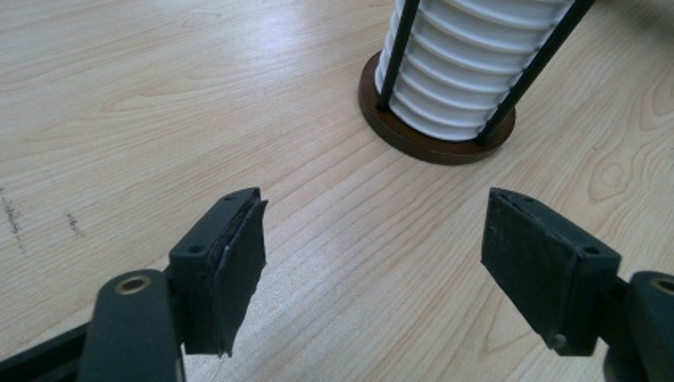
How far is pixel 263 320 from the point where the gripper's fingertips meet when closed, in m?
0.077

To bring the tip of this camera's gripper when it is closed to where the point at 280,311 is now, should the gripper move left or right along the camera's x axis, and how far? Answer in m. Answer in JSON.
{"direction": "left", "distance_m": 0.035}

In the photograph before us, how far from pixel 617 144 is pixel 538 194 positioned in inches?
3.65

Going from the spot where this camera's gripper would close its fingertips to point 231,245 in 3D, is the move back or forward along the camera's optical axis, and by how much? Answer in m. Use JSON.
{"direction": "back", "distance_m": 0.037}

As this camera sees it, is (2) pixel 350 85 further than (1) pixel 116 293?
Yes

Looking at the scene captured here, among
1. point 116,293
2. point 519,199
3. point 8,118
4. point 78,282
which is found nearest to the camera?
point 116,293

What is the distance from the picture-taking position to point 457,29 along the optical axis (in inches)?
6.15

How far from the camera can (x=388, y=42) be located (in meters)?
0.197

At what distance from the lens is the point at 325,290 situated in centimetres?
16.4

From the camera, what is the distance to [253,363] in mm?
144

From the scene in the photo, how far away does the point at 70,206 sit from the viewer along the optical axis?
6.66 inches

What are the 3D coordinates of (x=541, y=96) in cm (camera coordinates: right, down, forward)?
(15.7, -7.3, 26.4)

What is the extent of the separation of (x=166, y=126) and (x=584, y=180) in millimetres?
264

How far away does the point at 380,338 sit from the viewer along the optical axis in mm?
156

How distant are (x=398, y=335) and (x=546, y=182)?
14.0cm

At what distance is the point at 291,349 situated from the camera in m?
0.149

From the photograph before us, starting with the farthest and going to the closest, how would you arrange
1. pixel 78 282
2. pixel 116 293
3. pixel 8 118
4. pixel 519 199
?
1. pixel 8 118
2. pixel 78 282
3. pixel 519 199
4. pixel 116 293

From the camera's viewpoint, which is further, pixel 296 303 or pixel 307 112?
pixel 307 112

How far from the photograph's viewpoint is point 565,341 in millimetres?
72

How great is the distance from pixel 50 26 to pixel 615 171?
1.303ft

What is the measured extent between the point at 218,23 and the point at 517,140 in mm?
233

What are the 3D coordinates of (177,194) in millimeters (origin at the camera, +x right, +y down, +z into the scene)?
(-84, 2, 180)

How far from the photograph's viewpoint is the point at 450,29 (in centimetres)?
15.7

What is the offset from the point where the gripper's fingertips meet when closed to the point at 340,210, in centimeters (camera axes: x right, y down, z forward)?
(-0.8, 0.3, 7.4)

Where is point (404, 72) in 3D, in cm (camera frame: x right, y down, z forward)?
(3.7, -6.6, 19.0)

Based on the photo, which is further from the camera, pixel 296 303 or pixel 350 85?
pixel 350 85

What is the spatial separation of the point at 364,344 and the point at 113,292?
0.116 metres
